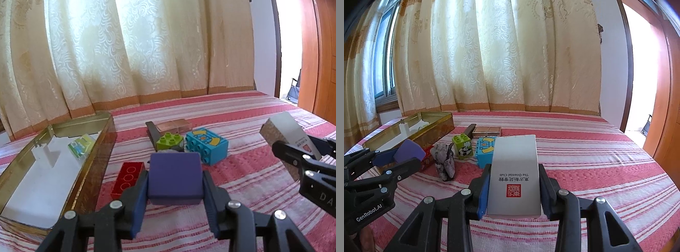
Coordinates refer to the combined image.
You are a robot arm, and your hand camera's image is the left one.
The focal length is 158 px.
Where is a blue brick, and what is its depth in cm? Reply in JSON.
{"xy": [206, 146], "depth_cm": 22.7}
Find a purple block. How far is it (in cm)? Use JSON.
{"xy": [175, 178], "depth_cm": 10.7}
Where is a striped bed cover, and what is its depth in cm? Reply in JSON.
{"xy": [244, 191], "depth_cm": 18.0}
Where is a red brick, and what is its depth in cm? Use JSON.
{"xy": [127, 179], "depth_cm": 19.5}
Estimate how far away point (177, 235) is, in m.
0.14
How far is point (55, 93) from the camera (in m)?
0.40
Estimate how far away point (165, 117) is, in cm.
41.1
